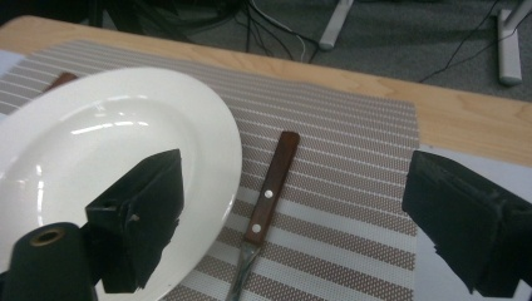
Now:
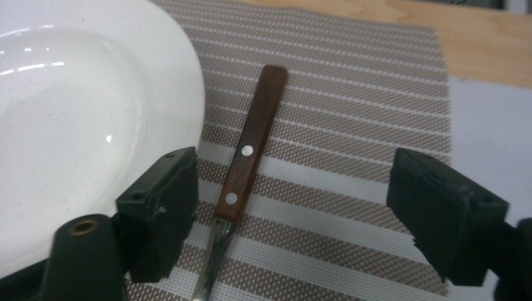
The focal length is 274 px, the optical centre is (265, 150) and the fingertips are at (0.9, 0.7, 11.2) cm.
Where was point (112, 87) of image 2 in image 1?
[172, 141]
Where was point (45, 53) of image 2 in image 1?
[131, 116]
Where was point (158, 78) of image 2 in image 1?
[206, 134]
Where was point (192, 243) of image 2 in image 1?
[226, 260]
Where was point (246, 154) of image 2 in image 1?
[268, 196]
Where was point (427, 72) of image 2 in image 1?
[406, 139]
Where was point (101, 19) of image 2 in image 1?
[170, 94]
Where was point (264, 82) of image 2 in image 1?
[281, 142]
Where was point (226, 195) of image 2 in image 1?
[252, 225]
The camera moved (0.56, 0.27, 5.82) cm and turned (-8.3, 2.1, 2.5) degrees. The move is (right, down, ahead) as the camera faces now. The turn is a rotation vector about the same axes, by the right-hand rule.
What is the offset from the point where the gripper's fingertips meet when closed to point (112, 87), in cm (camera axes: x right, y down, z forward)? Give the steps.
In image 1: (172, 141)
Lens distortion: small
With the camera's turn undone = (172, 141) rotated by (8.3, -2.1, -2.5) degrees = (158, 105)
Disparity in x = 158 - 112 = 46 px
Pixels from centre = 158 - 265 = -107 px
Depth = (focal length * move right - pixels from centre * move ahead) / disparity = (274 * 0.56 - (-107) * 5.82) / 46 = (153.44 - (-622.74)) / 46 = 776.18 / 46 = 16.9 cm
Right of the camera ≈ -9.6 cm
Down from the camera ≈ -3.9 cm
Offset = (right, down, depth) - fingertips = (-9.6, -3.9, 16.9) - (0.9, 0.7, 11.2) = (-10.5, -4.6, 5.7) cm
Would closing now pinch that exact spot? no
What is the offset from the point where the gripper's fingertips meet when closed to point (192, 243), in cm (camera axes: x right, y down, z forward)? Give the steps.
In image 1: (226, 260)
Lens distortion: small
With the camera's turn undone = (226, 260) rotated by (8.3, -2.1, -2.5) degrees = (222, 218)
Disparity in x = 222 - 192 = 30 px
Pixels from centre = 222 - 265 = -43 px
Depth = (focal length * move right - pixels from centre * move ahead) / disparity = (274 * 0.56 - (-43) * 5.82) / 30 = (153.44 - (-250.26)) / 30 = 403.7 / 30 = 13.5 cm
Right of the camera = (x - centre x) * depth / focal length = (192 - 265) * 13.5 / 274 = -3.6 cm
Down from the camera = (y - centre y) * depth / focal length = (243 - 150) * 13.5 / 274 = 4.6 cm
Offset = (right, down, depth) - fingertips = (-3.6, 4.6, 13.5) - (0.9, 0.7, 11.2) = (-4.5, 3.9, 2.3) cm
Would closing now pinch that exact spot? no
